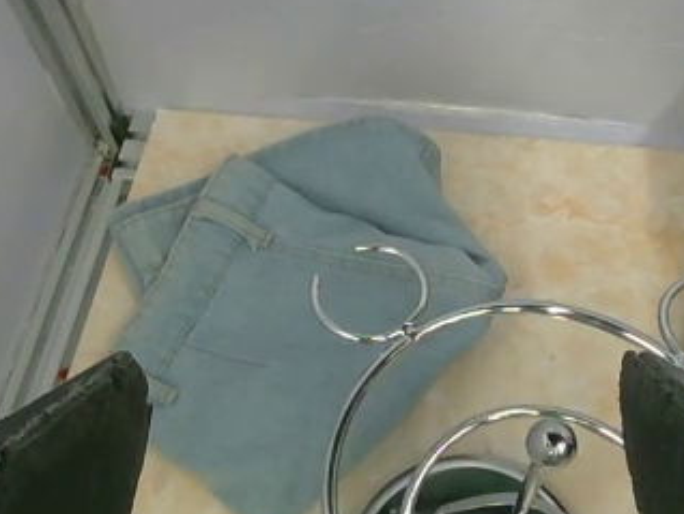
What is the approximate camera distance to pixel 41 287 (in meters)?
0.661

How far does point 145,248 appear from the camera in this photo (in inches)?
23.28

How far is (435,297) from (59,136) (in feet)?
1.113

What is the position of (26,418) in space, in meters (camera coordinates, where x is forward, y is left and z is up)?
(0.114, 0.042, -0.022)

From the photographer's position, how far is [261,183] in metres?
0.602

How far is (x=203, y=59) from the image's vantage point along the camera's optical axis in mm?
669

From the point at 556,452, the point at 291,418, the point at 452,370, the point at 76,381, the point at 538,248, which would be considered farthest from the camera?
the point at 538,248

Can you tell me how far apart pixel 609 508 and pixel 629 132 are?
29.8cm

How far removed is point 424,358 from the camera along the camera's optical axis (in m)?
0.524

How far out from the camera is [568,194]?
0.631 metres

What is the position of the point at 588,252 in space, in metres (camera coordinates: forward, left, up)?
(0.604, -0.179, 0.003)

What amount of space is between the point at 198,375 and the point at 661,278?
32.8 centimetres

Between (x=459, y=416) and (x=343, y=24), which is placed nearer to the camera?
(x=459, y=416)

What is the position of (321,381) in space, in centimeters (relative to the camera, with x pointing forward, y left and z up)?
(52.4, 1.2, -7.8)

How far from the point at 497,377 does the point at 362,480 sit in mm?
114

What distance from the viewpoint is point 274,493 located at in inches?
19.88

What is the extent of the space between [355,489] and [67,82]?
38.6 centimetres

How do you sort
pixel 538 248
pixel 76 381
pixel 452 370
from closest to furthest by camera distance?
pixel 76 381 → pixel 452 370 → pixel 538 248

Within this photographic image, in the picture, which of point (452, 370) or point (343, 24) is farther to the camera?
point (343, 24)

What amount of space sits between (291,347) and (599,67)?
1.008 feet

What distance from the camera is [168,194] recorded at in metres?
0.616

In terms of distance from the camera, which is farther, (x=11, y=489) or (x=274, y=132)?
(x=274, y=132)

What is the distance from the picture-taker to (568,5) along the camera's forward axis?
0.572m
